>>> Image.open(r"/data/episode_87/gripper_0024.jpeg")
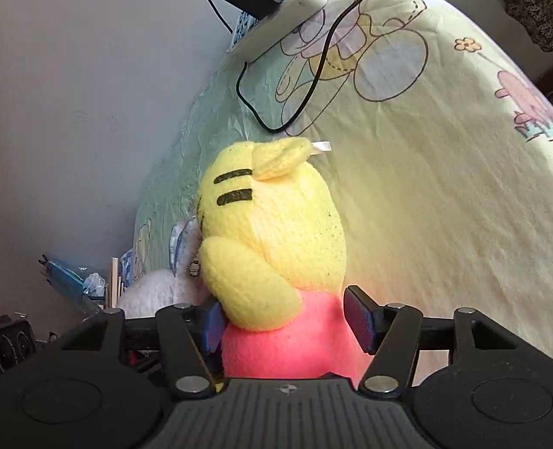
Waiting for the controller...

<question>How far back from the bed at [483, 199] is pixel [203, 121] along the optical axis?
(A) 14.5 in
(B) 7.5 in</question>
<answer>A</answer>
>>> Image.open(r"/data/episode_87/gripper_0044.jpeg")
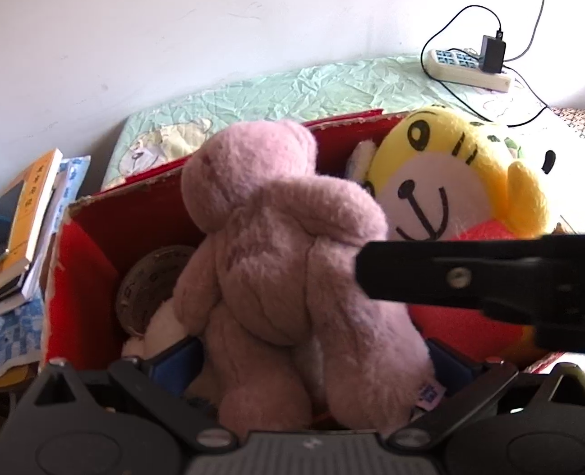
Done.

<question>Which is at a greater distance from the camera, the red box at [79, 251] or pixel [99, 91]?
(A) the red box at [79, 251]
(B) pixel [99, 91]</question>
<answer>B</answer>
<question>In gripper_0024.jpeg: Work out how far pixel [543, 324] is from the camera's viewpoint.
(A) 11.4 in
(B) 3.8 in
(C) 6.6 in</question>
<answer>B</answer>
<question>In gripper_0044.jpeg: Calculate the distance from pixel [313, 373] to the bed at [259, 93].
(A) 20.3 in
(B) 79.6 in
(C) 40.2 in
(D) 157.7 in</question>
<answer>A</answer>
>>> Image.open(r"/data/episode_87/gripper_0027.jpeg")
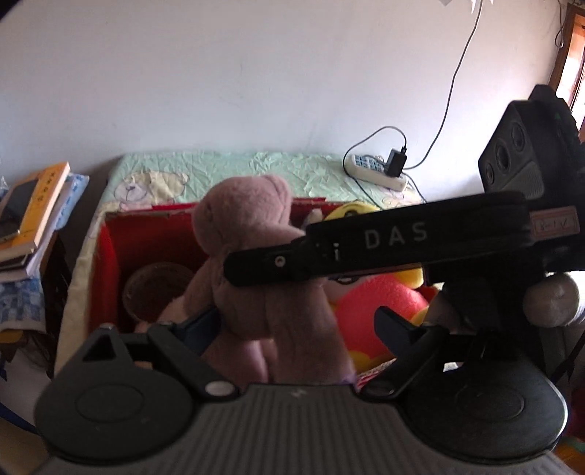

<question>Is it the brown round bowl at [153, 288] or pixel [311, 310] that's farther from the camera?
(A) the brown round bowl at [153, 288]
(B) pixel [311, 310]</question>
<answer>A</answer>
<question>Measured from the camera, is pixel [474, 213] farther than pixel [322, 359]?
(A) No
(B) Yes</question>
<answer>A</answer>
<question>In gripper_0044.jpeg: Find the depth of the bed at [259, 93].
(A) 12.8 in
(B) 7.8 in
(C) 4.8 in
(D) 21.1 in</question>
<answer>D</answer>
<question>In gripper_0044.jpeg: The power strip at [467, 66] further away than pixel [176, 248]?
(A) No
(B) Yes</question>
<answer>B</answer>
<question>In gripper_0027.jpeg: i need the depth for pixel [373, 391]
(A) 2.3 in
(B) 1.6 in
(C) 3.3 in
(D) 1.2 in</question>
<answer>A</answer>
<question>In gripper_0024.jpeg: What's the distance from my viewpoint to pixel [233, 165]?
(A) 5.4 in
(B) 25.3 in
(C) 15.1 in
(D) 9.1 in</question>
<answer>A</answer>
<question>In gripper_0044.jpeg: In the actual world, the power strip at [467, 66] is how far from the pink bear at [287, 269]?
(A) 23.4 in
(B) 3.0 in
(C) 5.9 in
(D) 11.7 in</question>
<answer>A</answer>
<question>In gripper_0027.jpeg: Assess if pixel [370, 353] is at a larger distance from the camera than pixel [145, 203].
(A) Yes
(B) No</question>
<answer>B</answer>
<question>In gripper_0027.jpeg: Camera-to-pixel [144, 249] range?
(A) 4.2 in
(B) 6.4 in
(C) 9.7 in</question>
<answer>C</answer>
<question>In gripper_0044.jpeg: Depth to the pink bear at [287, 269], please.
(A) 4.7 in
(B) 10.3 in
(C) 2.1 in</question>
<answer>A</answer>
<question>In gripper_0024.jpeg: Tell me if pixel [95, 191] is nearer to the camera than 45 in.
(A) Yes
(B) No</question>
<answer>A</answer>
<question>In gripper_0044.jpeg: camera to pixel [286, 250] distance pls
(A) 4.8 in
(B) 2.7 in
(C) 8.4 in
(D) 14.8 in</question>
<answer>A</answer>
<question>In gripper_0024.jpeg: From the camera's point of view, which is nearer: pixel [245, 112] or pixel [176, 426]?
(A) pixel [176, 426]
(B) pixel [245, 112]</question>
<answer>A</answer>
